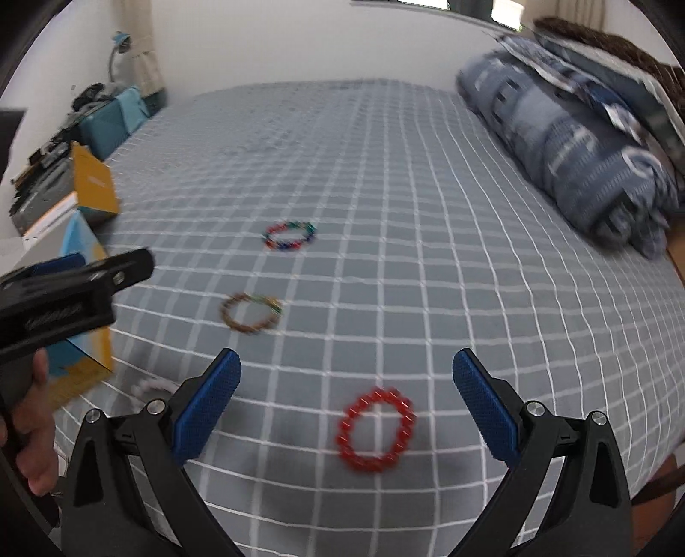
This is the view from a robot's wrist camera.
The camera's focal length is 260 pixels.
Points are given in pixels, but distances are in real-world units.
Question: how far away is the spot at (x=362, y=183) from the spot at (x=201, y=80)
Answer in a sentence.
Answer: The distance of the spot at (x=201, y=80) from the spot at (x=362, y=183) is about 114.1 centimeters.

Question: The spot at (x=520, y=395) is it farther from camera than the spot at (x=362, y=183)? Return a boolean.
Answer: false

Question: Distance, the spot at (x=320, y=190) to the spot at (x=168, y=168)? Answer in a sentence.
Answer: The spot at (x=168, y=168) lies at a distance from the spot at (x=320, y=190) of about 46.9 centimeters.

